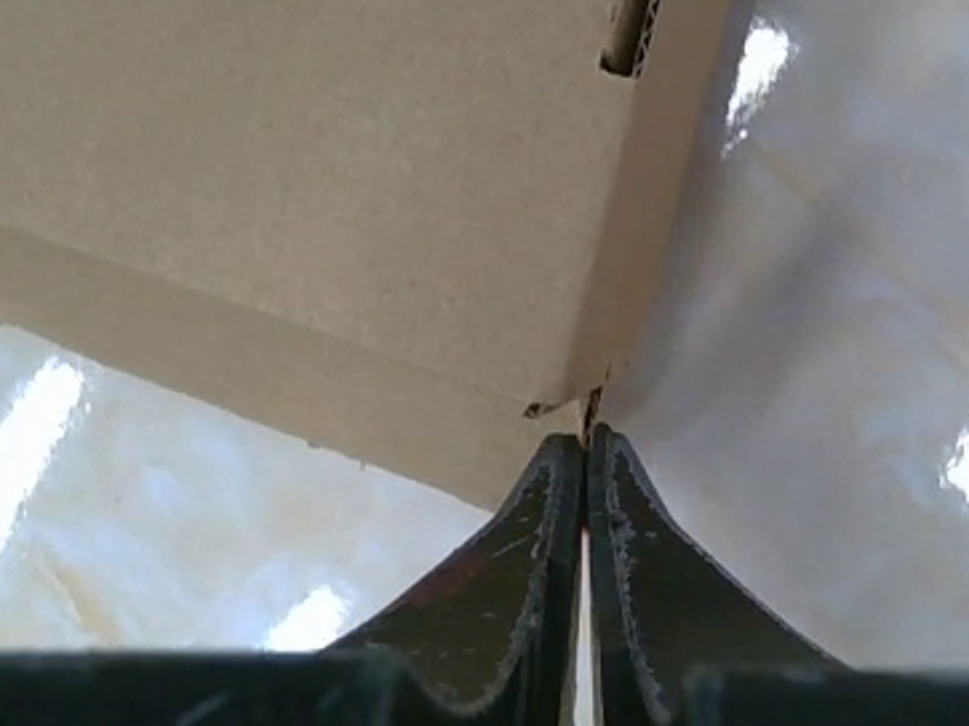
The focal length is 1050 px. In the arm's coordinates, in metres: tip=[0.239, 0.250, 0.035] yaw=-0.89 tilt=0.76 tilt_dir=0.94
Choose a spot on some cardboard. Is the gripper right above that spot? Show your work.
Cardboard: pixel (201, 54)
Going straight down, the gripper lands at: (623, 417)
Error right in the picture ≈ -0.045 m
Error up in the picture ≈ 0.054 m
Picture right, in the arm's axes = (cos(yaw), sin(yaw)) = (cos(-0.89), sin(-0.89)) = (0.629, -0.777)
Picture up, in the arm's axes = (-sin(yaw), cos(yaw)) = (0.777, 0.629)
Move = error right · picture right + error up · picture up = -0.045 · (0.629, -0.777) + 0.054 · (0.777, 0.629) = (0.014, 0.069) m
Target = tip + move = (0.239, 0.250) + (0.014, 0.069) = (0.253, 0.319) m
Distance to move = √(0.014² + 0.069²) = 0.070 m
Lined up (within 0.02 m)? 0.070 ≥ 0.02, so no
